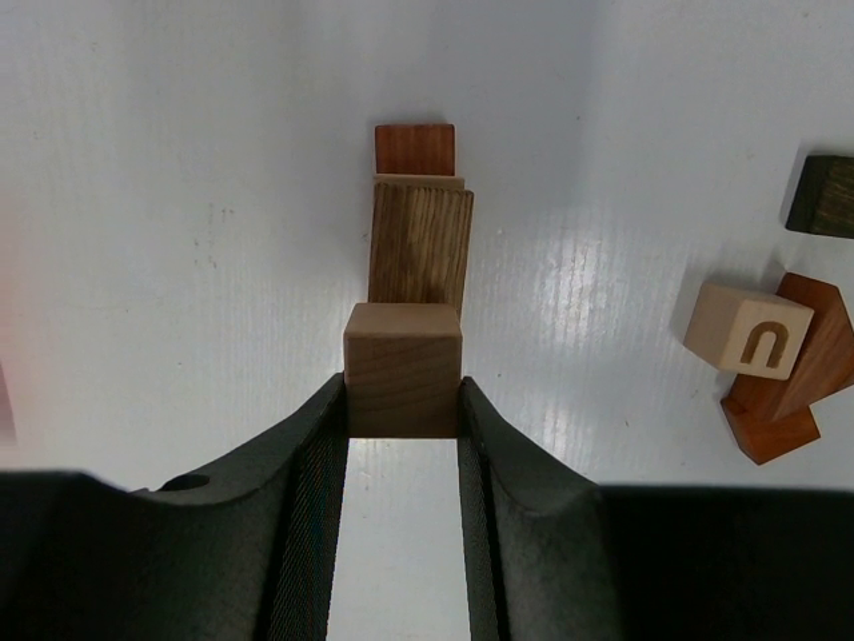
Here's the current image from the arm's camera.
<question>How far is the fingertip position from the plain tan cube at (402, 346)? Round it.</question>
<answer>Approx. 0.02 metres.</answer>
